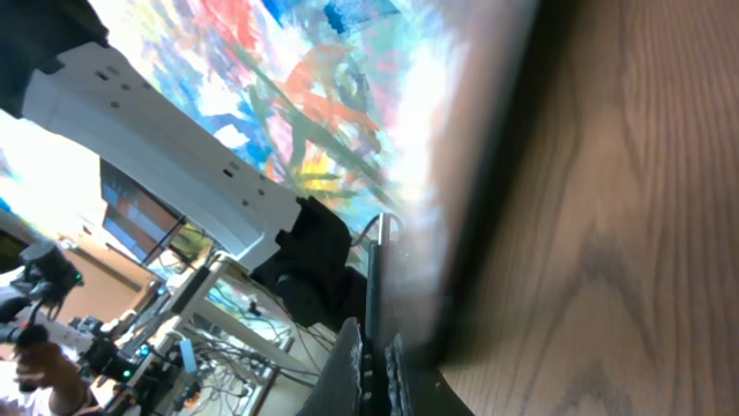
> between the point at column 67, row 212 and the point at column 296, row 71 which is further from camera
1) the point at column 296, row 71
2) the point at column 67, row 212
2
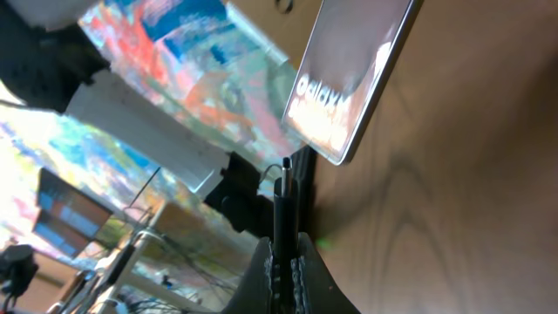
> between the point at column 444, row 36 and the point at column 112, row 105 which is further from camera
1) the point at column 112, row 105
2) the point at column 444, row 36
2
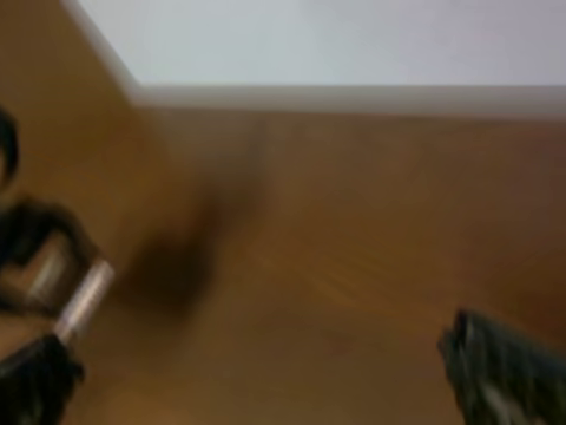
> between the point at column 329, row 116 and the point at column 79, row 306 which is further from camera
1) the point at column 79, row 306
2) the point at column 329, row 116
2
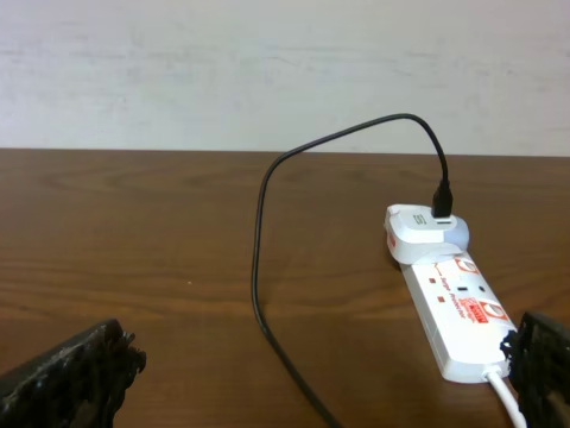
> between the point at column 31, row 315 and the point at column 249, row 369 which is further from camera
1) the point at column 31, row 315
2) the point at column 249, row 369
1
